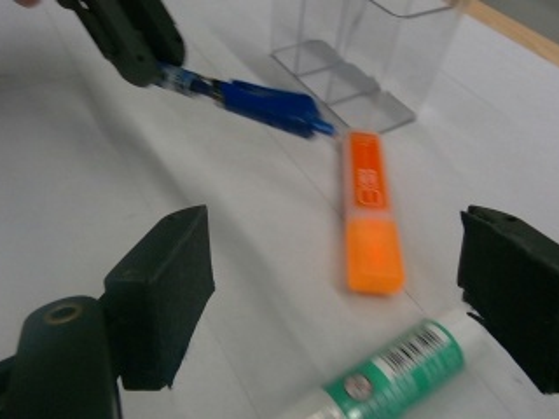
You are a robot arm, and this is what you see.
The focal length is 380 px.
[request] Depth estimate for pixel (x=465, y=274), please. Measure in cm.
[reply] The camera is 9.3 cm from pixel (x=465, y=274).
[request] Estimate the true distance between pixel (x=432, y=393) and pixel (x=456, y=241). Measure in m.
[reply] The distance is about 0.088 m.
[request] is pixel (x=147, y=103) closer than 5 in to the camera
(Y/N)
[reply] N
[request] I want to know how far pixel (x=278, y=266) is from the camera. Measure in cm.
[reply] Somewhere near 19.6 cm.
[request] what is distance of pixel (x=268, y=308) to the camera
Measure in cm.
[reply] The camera is 18.2 cm from pixel (x=268, y=308).
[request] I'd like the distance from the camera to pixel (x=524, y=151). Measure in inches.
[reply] It's roughly 10.5 in from the lens.
